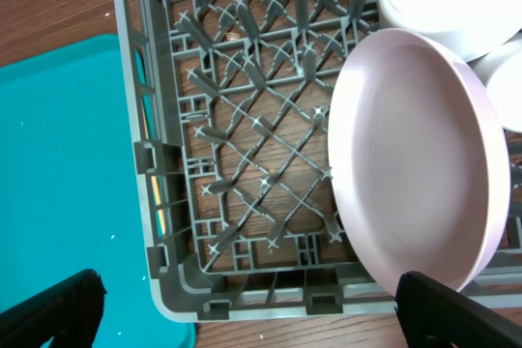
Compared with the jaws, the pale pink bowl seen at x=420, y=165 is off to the right.
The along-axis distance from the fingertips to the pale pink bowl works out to 127 millimetres.
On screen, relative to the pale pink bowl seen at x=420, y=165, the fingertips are lower.
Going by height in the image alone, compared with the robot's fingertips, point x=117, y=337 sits lower.
